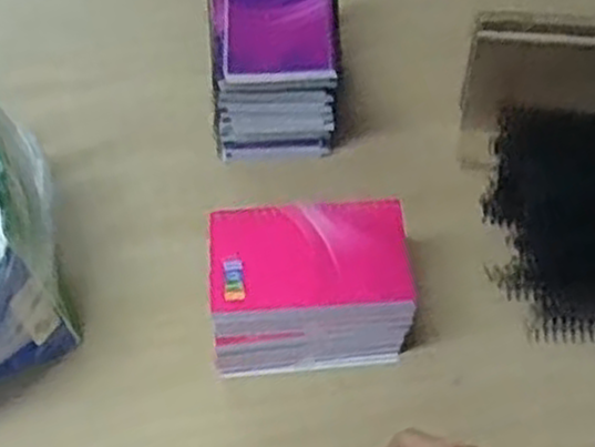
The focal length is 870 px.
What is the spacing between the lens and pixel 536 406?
2.003 feet

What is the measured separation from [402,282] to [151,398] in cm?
19.4

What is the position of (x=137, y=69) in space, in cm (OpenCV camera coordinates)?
(-14.7, -14.2, 80.1)

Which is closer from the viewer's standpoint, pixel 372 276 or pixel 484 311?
pixel 372 276

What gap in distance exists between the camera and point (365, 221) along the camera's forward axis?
59.2cm

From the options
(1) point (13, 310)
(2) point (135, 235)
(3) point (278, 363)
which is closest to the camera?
(1) point (13, 310)

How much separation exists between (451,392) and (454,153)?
0.206 metres

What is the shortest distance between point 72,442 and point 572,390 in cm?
34.9

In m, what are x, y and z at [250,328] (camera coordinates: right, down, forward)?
(-0.031, 0.069, 0.571)

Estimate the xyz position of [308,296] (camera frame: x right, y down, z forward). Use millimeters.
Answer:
(7, 48, 567)

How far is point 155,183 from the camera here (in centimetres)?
74.0

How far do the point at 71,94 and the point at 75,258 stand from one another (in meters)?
0.175

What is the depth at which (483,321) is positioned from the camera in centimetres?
63.7

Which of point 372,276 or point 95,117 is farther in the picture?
point 95,117

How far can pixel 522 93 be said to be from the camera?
0.717 m

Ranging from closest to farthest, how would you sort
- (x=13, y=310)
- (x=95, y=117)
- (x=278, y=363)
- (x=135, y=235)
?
1. (x=13, y=310)
2. (x=278, y=363)
3. (x=135, y=235)
4. (x=95, y=117)

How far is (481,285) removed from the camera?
2.135 feet

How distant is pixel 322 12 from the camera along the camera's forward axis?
0.664 m

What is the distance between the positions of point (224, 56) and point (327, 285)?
0.650 ft

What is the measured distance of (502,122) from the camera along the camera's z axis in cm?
71.8

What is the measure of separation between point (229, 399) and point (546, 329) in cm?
23.5

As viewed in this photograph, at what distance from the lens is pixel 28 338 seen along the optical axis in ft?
1.906

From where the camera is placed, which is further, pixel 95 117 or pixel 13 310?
pixel 95 117
